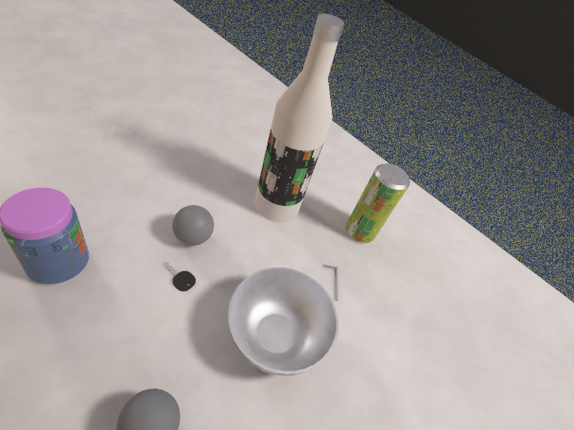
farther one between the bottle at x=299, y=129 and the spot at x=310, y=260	The spot at x=310, y=260.
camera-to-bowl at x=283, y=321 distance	18.6 inches.
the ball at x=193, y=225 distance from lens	19.1 inches.
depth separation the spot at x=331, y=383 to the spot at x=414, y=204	9.8 inches.
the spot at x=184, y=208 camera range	19.6 inches.
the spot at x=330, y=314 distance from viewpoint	17.7 inches.
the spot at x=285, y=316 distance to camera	18.8 inches.
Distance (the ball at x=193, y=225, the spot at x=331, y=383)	10.4 inches.
